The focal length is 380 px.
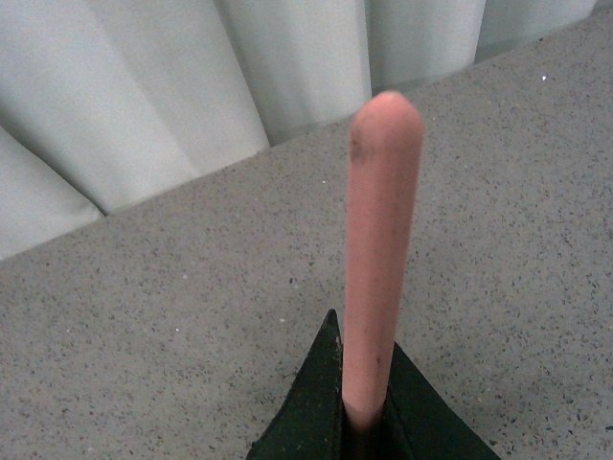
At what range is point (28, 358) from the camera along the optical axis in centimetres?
28.2

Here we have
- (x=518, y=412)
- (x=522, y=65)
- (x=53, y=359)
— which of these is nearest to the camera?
(x=518, y=412)

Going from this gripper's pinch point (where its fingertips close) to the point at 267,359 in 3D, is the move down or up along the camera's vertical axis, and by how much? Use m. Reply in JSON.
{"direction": "down", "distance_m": 0.059}

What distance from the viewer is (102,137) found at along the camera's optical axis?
0.295m

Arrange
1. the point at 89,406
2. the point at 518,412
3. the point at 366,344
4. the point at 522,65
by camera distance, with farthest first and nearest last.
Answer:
the point at 522,65 → the point at 89,406 → the point at 518,412 → the point at 366,344

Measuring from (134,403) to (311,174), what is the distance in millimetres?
212

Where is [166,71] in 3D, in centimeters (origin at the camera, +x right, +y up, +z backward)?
(-9.5, 11.0, -25.6)

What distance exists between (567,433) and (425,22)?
1.070ft

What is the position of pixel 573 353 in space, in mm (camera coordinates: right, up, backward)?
(154, -68, -218)

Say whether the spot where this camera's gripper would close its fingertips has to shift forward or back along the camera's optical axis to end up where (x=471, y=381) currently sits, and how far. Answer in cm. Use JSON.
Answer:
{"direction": "forward", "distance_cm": 11.9}

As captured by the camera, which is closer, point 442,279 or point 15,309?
point 442,279

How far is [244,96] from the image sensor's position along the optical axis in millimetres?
309

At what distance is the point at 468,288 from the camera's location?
0.811 ft

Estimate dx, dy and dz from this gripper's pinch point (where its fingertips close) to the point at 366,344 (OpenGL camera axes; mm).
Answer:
(2, 4, 37)

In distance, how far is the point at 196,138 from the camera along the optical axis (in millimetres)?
309

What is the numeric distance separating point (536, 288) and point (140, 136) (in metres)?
0.303

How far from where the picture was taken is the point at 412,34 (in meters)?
0.348

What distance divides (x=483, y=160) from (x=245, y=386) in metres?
0.241

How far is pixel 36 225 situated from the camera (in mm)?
323

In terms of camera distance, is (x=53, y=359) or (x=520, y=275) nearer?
(x=520, y=275)

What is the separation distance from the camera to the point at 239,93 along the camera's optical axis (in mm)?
303

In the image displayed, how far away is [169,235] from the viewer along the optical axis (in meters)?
0.315

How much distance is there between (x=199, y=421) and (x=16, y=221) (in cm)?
22.8

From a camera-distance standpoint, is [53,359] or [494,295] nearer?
[494,295]

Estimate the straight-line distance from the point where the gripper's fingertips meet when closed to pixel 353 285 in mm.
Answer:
43

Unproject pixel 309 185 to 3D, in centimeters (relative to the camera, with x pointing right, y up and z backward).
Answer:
(0.3, 4.0, -31.4)

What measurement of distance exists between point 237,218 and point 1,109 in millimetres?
178
